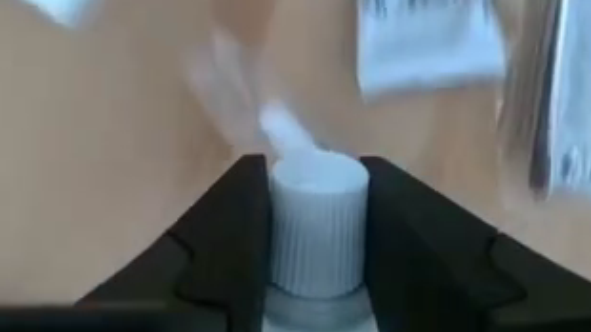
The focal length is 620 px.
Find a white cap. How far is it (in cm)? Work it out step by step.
Position in the image: (319, 178)
Endpoints: (320, 149), (320, 298)
Apparent size = 298 - 149 = 149 px
Physical size ≈ 2.3 cm
Depth = focal length · physical size / apparent size = 620 · 2.3 / 149 = 9.6 cm
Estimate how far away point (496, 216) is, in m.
0.158
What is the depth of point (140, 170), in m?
0.147
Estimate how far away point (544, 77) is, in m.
0.145
